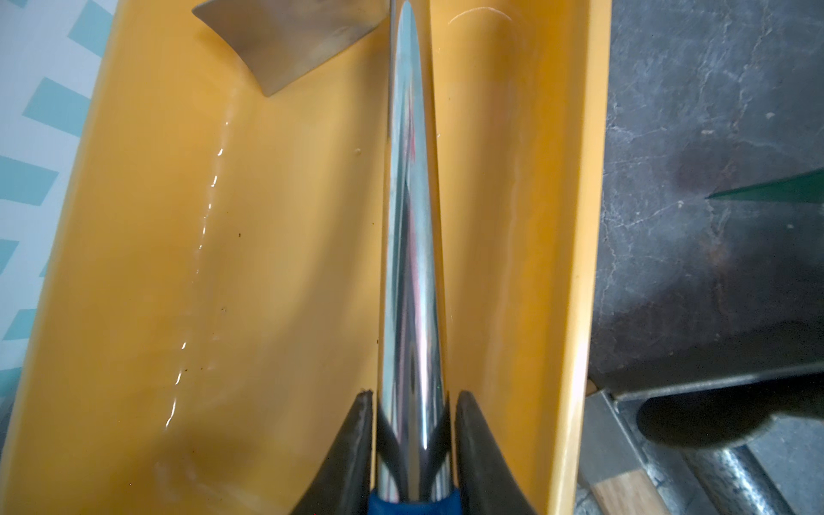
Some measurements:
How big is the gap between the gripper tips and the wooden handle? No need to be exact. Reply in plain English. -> I'd put it at 4 inches.
